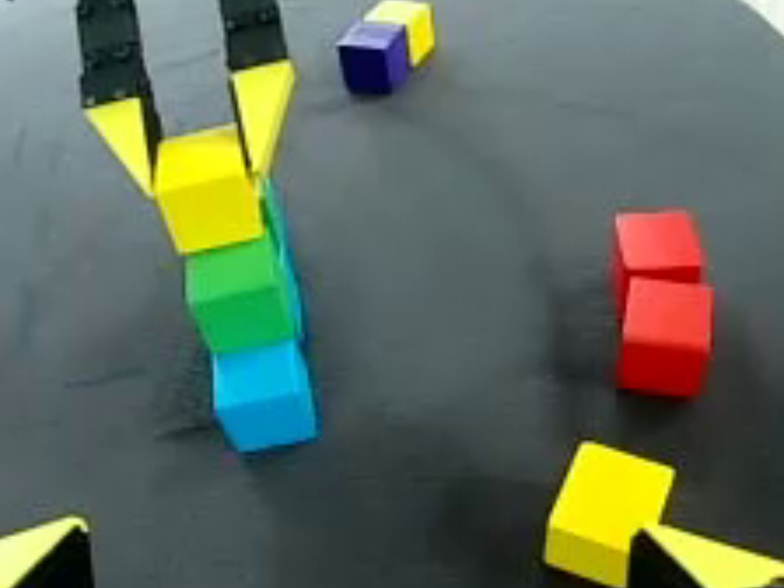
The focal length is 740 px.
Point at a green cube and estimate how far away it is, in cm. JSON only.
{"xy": [232, 285], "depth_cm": 24.1}
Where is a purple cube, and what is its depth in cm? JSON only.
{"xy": [372, 54], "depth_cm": 40.2}
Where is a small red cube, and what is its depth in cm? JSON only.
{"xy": [666, 316], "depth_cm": 23.9}
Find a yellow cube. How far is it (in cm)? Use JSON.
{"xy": [614, 495], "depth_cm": 19.7}
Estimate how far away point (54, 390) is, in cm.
30.1
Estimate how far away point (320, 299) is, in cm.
31.4
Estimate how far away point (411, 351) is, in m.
0.286
